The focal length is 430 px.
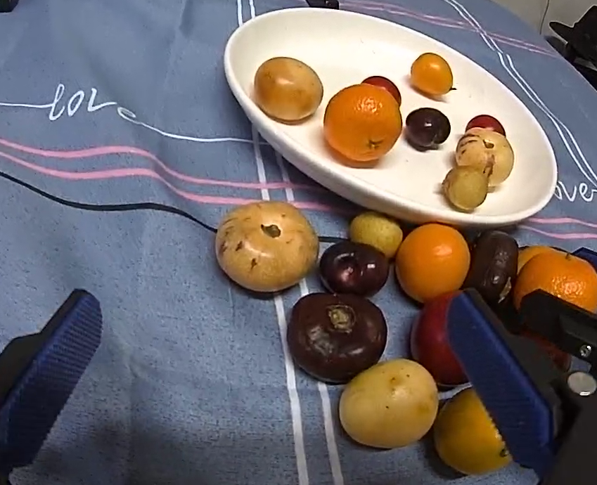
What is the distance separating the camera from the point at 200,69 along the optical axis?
0.288 metres

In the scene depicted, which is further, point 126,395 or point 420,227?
point 420,227

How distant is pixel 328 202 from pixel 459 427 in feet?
0.451

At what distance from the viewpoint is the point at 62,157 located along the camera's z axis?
0.684 ft

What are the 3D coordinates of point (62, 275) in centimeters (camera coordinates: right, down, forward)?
(-10.2, 1.8, 16.9)

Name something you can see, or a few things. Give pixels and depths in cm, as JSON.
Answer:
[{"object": "dark plum", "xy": [337, 337], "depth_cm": 17.2}, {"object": "yellow fruit", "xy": [389, 402], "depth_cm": 14.5}]

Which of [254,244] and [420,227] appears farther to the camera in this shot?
[420,227]

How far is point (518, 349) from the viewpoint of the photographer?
86 millimetres

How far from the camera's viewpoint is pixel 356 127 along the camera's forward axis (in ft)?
0.763

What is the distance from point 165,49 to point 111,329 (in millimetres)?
226

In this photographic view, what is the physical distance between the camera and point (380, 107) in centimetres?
23.1

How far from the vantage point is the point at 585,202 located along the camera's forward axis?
31.0 cm

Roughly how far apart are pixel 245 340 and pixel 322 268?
1.92 inches

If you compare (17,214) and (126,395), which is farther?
(17,214)

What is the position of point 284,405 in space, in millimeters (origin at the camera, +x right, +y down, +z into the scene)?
(-5, 67, 167)

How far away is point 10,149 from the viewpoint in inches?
7.81

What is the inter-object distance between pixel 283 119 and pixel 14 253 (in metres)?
0.174

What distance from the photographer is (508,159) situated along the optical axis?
260mm
